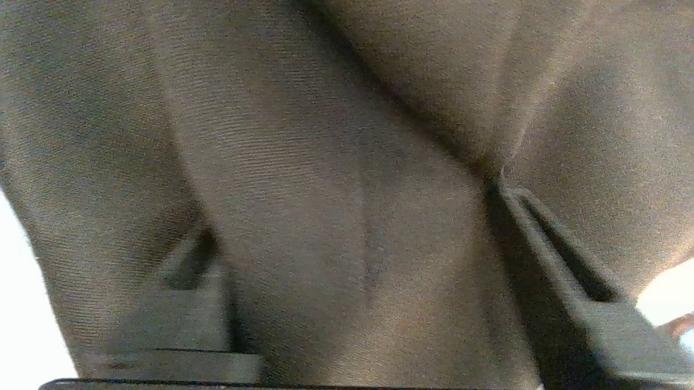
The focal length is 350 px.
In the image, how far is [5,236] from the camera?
0.103 m

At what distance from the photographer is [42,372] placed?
0.117 m

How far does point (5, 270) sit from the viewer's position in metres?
0.106

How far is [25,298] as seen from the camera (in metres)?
0.110

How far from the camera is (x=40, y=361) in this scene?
11.6 cm

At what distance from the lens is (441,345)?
13.1 cm

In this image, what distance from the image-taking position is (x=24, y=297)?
0.360 feet
